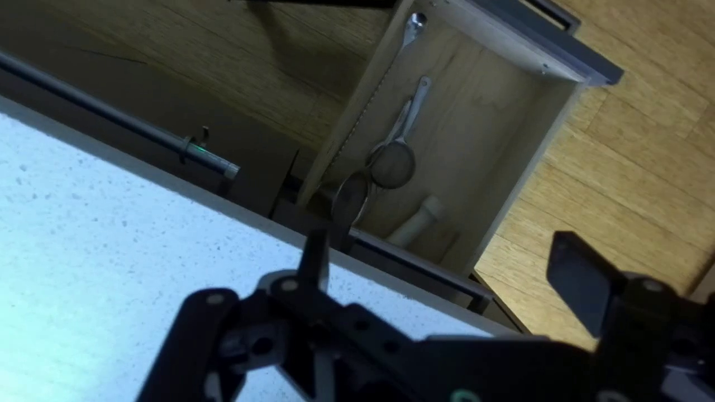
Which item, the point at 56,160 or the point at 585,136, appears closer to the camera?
the point at 56,160

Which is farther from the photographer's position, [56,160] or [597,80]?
[597,80]

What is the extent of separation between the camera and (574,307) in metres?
0.142

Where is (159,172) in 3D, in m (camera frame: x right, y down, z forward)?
(-0.152, -0.023, 0.310)

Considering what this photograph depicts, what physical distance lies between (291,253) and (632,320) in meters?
0.258

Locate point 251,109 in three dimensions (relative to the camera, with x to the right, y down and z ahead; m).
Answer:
(-0.315, -0.269, 1.179)

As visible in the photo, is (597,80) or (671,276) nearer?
(597,80)

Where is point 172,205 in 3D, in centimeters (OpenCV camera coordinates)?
(-14.0, 0.2, 30.5)

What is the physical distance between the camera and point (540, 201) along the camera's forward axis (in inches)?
54.32

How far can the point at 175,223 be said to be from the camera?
0.309 metres

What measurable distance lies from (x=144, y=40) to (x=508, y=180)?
1036 millimetres

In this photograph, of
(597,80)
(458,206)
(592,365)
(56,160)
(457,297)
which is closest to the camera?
(592,365)

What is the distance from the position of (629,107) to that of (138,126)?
144.8 centimetres

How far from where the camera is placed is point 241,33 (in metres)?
1.135

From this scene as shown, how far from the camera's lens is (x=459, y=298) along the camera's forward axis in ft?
1.490

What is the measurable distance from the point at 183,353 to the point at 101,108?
33.9cm

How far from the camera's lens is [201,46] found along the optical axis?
1.133 meters

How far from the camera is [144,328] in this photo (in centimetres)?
32.8

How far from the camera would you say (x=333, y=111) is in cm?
119.9

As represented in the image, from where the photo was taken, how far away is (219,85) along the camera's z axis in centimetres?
115.8

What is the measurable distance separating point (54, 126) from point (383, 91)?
44.1 centimetres

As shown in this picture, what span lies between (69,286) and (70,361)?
65 mm

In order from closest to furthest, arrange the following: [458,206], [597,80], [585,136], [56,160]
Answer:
1. [56,160]
2. [597,80]
3. [458,206]
4. [585,136]
